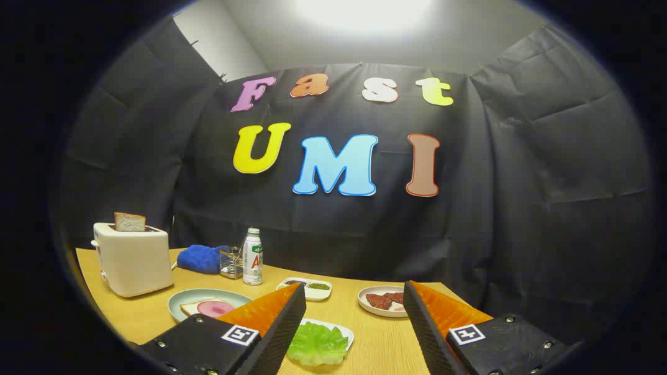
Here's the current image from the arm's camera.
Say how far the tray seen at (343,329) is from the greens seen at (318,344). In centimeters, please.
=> 9.1
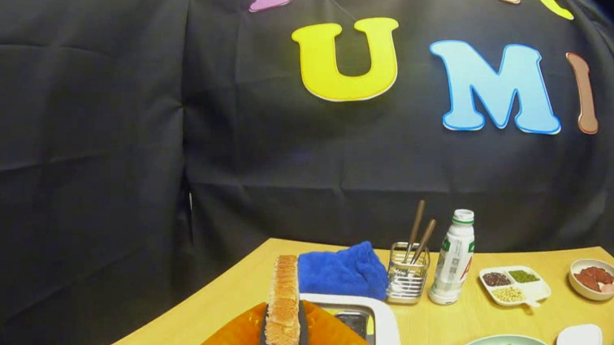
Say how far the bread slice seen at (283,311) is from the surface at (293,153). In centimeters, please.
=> 70.5
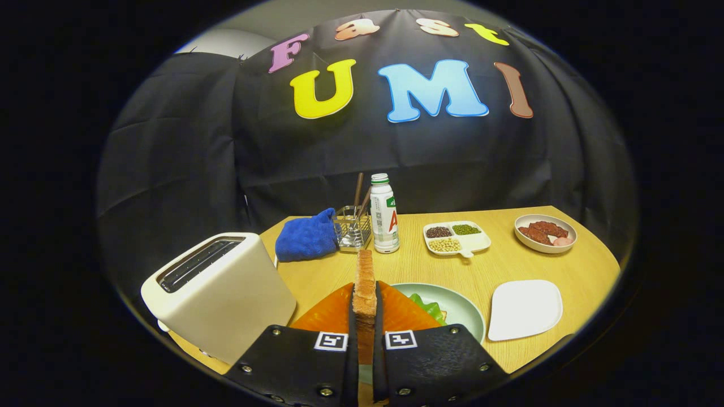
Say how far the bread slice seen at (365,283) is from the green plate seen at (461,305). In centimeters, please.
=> 19.3
